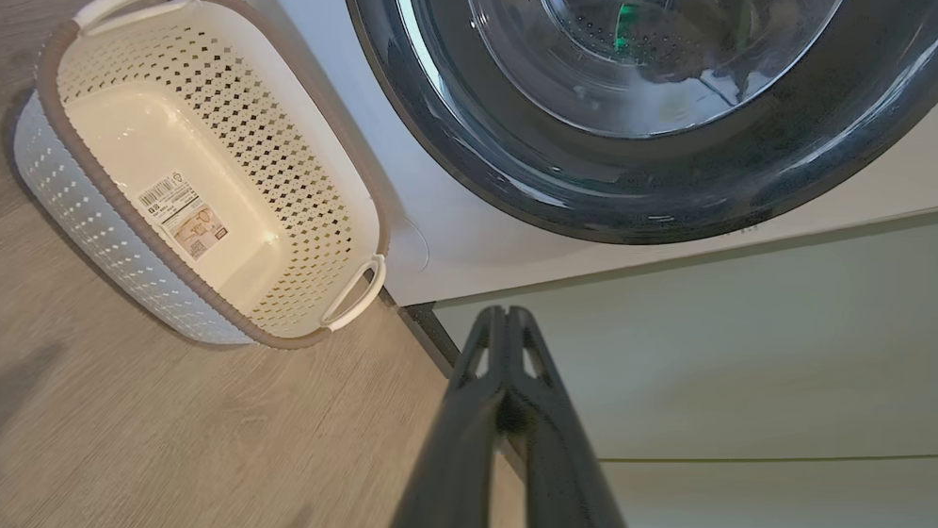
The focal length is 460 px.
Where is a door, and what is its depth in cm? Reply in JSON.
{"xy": [659, 190], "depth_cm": 42.7}
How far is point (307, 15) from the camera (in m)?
0.45
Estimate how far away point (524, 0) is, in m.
0.41
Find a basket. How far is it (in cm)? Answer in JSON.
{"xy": [93, 220], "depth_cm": 32.9}
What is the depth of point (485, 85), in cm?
45.5
